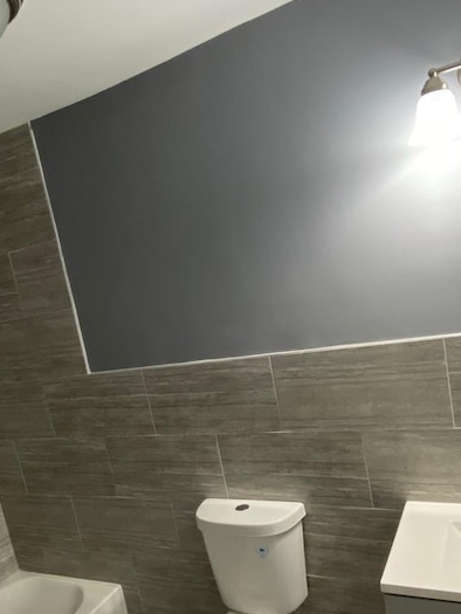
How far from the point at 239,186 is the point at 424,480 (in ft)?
3.60

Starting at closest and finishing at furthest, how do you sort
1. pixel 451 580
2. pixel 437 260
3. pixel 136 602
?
1. pixel 451 580
2. pixel 437 260
3. pixel 136 602

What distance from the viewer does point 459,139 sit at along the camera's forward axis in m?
1.46

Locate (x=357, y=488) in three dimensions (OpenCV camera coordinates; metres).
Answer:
(0.42, 0.60, 1.69)

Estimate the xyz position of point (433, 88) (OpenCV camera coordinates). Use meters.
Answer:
(0.49, -0.52, 1.35)

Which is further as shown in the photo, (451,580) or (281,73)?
(281,73)

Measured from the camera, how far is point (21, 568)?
99.7 inches

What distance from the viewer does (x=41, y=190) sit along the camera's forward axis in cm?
213

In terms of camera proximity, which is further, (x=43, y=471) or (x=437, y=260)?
(x=43, y=471)

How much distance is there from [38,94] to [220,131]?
64 centimetres

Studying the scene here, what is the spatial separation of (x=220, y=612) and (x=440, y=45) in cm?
207

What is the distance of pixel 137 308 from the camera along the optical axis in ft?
6.59

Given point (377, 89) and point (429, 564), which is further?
point (377, 89)

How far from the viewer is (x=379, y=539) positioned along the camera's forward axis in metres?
1.68

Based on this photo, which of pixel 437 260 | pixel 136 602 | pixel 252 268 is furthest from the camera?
pixel 136 602

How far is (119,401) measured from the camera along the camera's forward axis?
6.85 ft

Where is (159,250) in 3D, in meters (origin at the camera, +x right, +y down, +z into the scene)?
(-0.25, -0.19, 1.93)

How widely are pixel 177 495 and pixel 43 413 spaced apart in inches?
27.6

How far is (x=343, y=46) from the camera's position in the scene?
158 centimetres

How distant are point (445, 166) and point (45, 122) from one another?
1.43 m

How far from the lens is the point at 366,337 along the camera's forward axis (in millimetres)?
1627

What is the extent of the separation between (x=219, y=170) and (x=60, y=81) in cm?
58

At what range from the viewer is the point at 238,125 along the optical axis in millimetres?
1758
